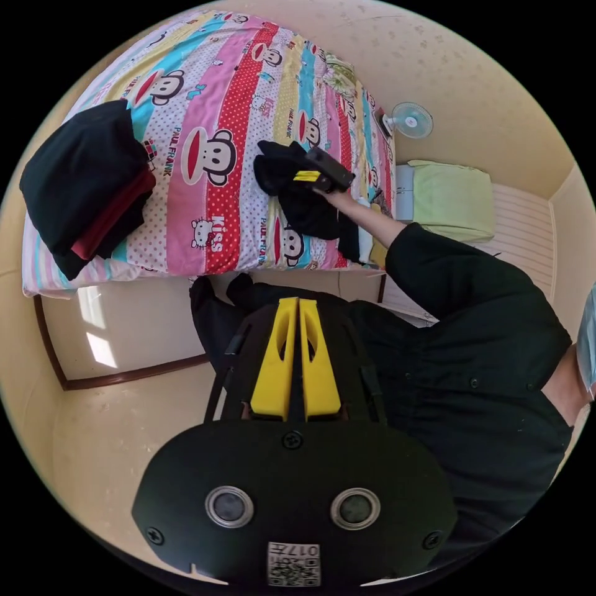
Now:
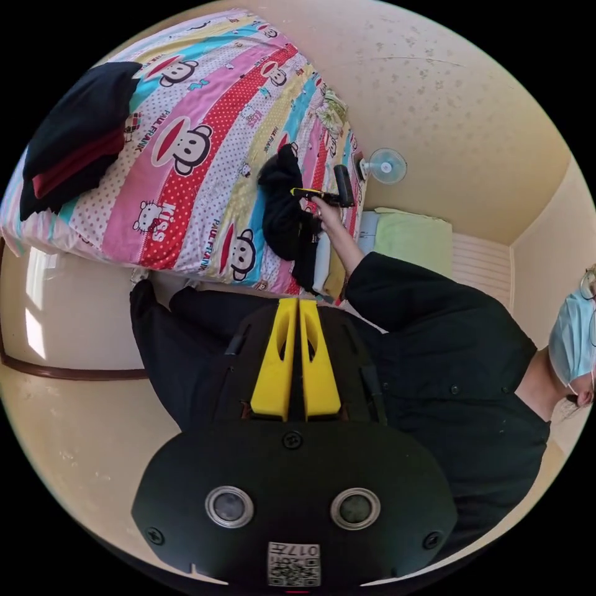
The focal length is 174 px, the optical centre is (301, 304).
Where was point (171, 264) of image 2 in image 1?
[233, 267]
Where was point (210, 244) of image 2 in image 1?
[263, 241]
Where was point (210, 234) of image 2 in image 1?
[261, 233]
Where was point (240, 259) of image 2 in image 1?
[291, 247]
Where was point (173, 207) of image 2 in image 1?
[222, 217]
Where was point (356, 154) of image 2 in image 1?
[377, 111]
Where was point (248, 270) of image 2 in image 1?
[299, 256]
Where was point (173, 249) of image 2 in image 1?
[233, 255]
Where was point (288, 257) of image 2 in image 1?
[331, 237]
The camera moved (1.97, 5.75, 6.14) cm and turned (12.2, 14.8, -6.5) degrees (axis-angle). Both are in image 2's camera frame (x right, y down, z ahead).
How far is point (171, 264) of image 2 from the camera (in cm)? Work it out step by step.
Match in image 1: (233, 267)
Lens distortion: too large to triangulate
Depth ≈ 34.2 cm
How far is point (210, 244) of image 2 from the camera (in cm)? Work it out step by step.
Match in image 1: (263, 241)
Lens distortion: too large to triangulate
Depth ≈ 39.4 cm
